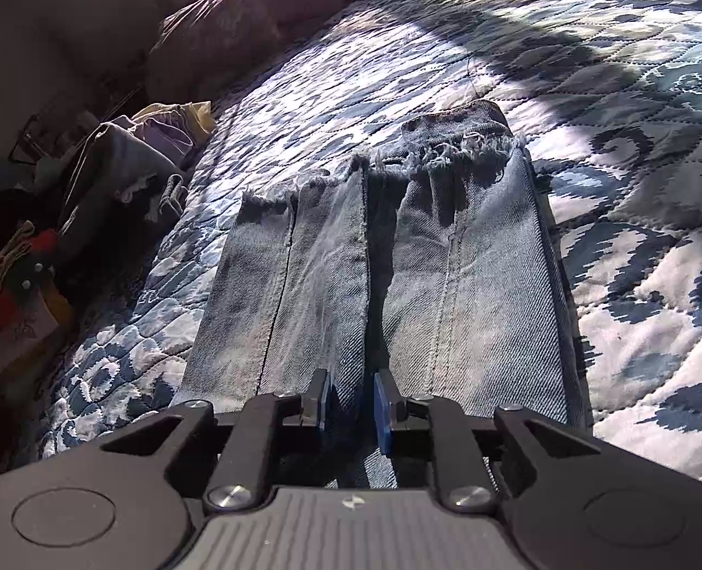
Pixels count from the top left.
[request] If you measured from the camera, how much farther would point (58, 406) be than point (556, 341)? Reply in plain English.
[reply] Point (58, 406) is farther by 0.245 m.
[request] Which is closer: point (180, 294), point (601, 354)? Reply in plain English.
[reply] Point (601, 354), it seems.
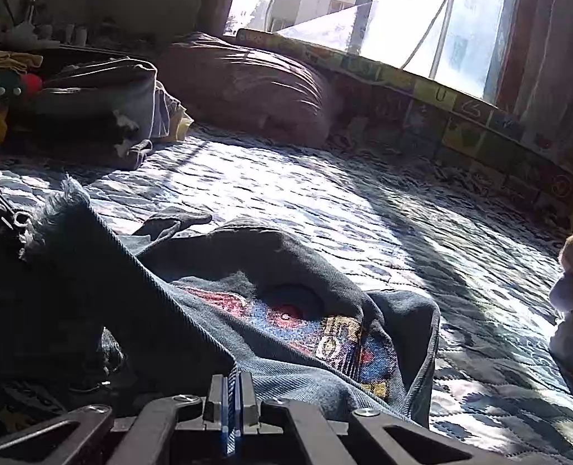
[request] If you measured from the camera, how much farther would point (538, 302) be than point (212, 275)? Reply in plain English.
[reply] Point (538, 302) is farther by 0.257 m.
[request] Which is closer: point (493, 19), point (149, 178)? Reply in plain English.
[reply] Point (149, 178), it seems.
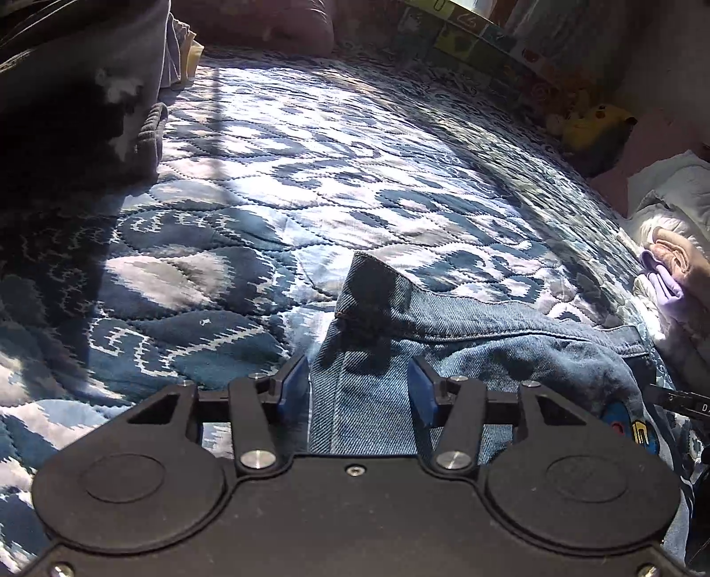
[request] If you measured from the camera, how much farther would point (462, 35) be than point (389, 418)? Reply in plain English.
[reply] Point (462, 35) is farther by 0.960 m.
[request] Which is closer: point (399, 26), point (472, 304)? Reply in plain English.
[reply] Point (472, 304), it seems.
